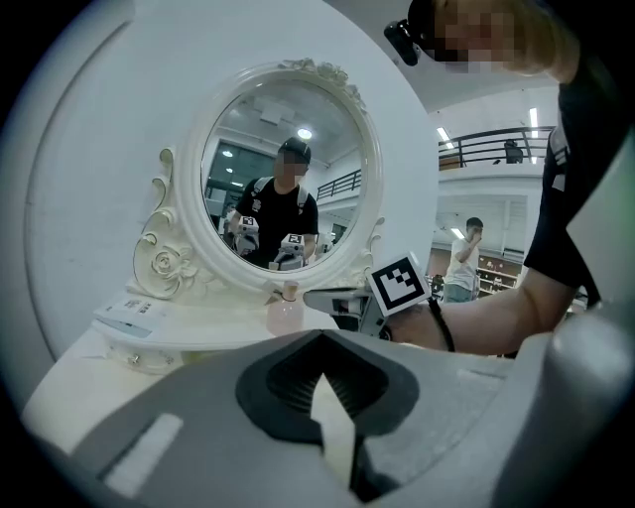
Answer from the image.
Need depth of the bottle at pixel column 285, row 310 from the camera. Somewhere near 0.28 meters.
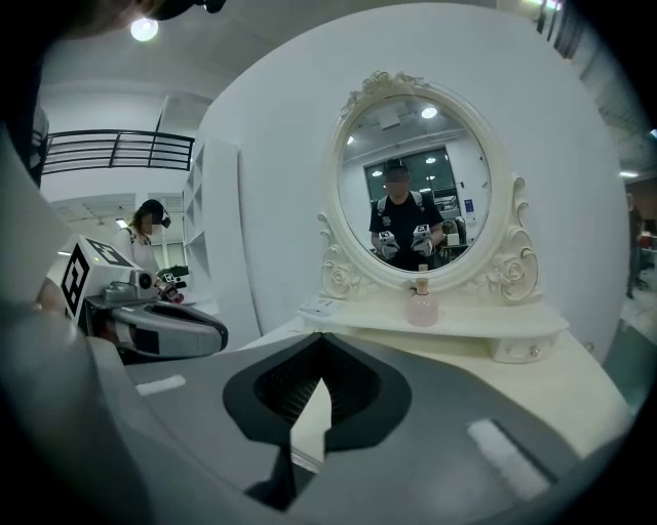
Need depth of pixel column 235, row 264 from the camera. Somewhere near 0.90 meters.
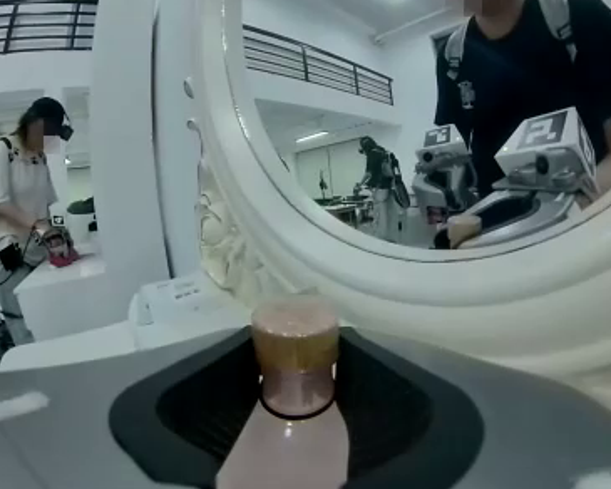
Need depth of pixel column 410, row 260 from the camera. Somewhere near 0.15 meters.
